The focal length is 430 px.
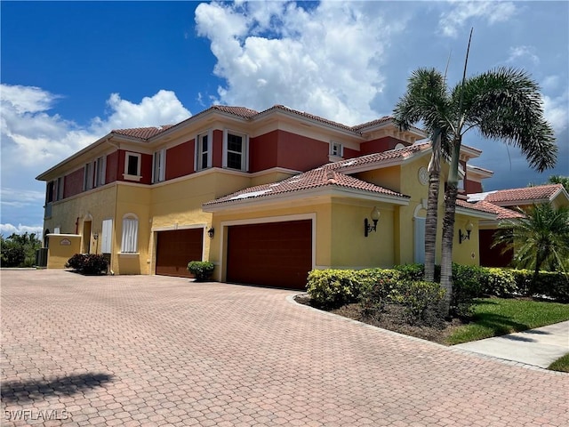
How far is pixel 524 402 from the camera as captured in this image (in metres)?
5.13

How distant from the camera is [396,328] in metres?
8.84

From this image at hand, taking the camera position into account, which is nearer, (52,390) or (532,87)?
(52,390)

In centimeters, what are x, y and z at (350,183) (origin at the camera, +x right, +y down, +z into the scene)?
(219, -98, 1415)

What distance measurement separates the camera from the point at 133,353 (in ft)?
21.1

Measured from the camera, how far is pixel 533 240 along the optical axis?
15031 millimetres

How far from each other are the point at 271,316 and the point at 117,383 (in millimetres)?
4891

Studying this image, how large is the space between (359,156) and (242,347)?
56.7 ft

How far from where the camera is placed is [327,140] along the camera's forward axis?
21.1m

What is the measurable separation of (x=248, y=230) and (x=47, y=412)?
12.9 m

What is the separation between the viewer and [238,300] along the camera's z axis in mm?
11969

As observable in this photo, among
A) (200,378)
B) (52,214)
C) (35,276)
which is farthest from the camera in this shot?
(52,214)

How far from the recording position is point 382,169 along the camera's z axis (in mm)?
15891

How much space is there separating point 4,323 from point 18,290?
670cm

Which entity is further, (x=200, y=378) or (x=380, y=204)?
(x=380, y=204)

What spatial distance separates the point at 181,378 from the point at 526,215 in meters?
15.0

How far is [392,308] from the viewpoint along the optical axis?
9805mm

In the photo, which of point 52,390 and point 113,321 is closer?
point 52,390

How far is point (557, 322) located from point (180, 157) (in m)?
17.1

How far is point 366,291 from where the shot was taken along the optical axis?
10469 millimetres

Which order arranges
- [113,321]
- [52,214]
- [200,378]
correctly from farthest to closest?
[52,214], [113,321], [200,378]

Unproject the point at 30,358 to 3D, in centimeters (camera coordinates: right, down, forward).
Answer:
(-358, 204, 605)

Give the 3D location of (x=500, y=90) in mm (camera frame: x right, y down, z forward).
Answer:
(5197, -2956, 10289)
